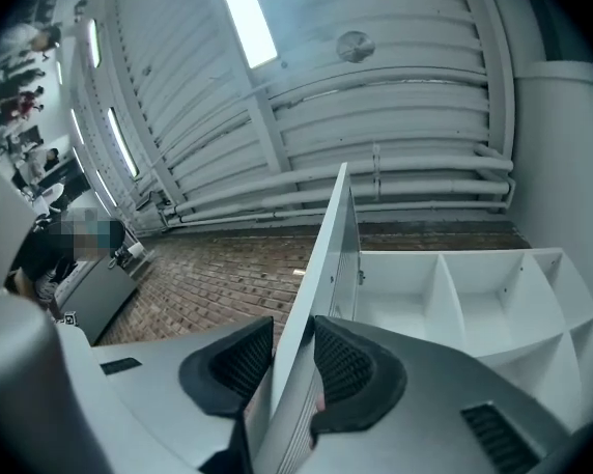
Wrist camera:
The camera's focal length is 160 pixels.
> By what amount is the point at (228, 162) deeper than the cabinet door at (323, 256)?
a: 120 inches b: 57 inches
b
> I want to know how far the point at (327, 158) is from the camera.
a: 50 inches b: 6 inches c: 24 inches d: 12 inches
a
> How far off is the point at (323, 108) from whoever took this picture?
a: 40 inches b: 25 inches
a
